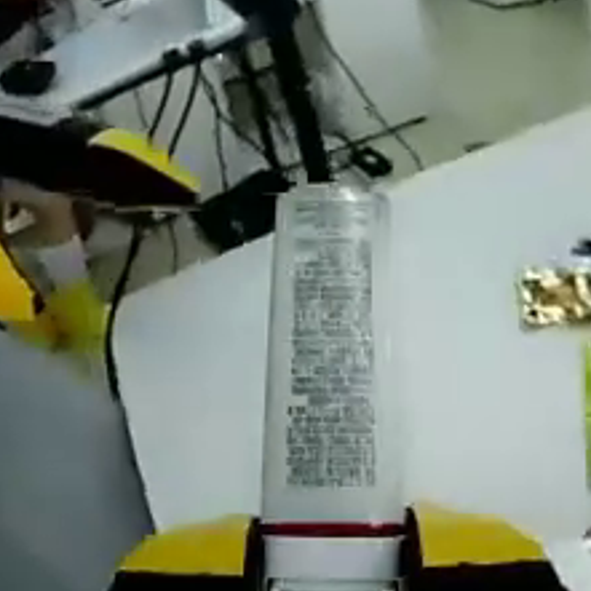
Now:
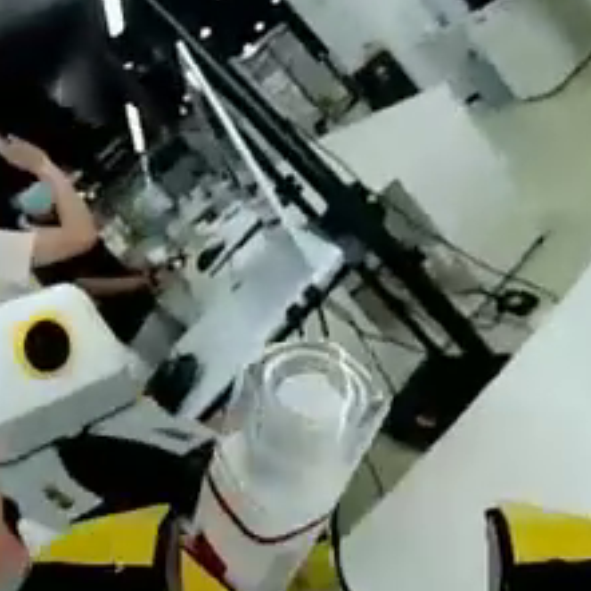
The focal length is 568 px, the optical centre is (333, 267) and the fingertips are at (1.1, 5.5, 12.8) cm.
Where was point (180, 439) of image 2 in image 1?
[34, 114]
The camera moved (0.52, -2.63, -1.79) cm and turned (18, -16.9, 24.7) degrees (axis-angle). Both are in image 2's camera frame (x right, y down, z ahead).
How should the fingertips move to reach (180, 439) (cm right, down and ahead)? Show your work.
In image 1: (34, 114)
Lens distortion: too large to triangulate
Depth by eye ≈ 21.9 cm
Right of the camera ≈ -6.3 cm
Down from the camera ≈ 7.1 cm
Offset = (right, down, depth) - fingertips = (-6.3, 7.1, 21.9) - (1.1, 5.5, 12.8) = (-7.4, 1.6, 9.1) cm
If I closed now, would that point be between the fingertips? no
